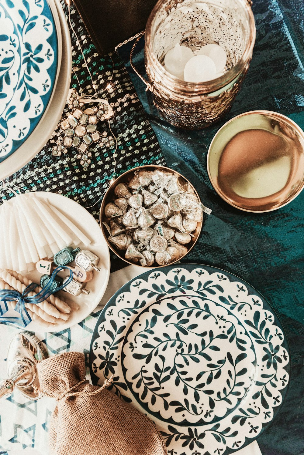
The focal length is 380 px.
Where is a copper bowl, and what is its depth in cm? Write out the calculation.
Location: (112, 197)
Edges: (105, 193), (196, 240)
Apparent size = sqrt((196 - 105)^2 + (240 - 193)^2) = 102 px
Physical size ≈ 13.7 cm
Distance = focal length * physical size / apparent size = 380 * 13.7 / 102 = 51.0 cm
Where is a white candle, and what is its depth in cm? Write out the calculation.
Location: (177, 60)
Edges: (172, 74), (182, 46)
Apparent size = sqrt((182 - 172)^2 + (74 - 46)^2) = 30 px
Physical size ≈ 3.5 cm
Distance = focal length * physical size / apparent size = 380 * 3.5 / 30 = 44.3 cm
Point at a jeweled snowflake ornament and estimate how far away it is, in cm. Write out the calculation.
Location: (83, 129)
Edges: (80, 163), (92, 100)
Apparent size = sqrt((92 - 80)^2 + (163 - 100)^2) = 64 px
Physical size ≈ 9.0 cm
Distance = focal length * physical size / apparent size = 380 * 9.0 / 64 = 53.4 cm
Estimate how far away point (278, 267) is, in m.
0.52
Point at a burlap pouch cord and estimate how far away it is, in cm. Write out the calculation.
Location: (75, 393)
Edges: (35, 392), (110, 384)
Apparent size = sqrt((110 - 35)^2 + (392 - 384)^2) = 75 px
Physical size ≈ 9.6 cm
Distance = focal length * physical size / apparent size = 380 * 9.6 / 75 = 48.6 cm
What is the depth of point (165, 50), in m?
0.45
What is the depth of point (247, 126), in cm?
49.5
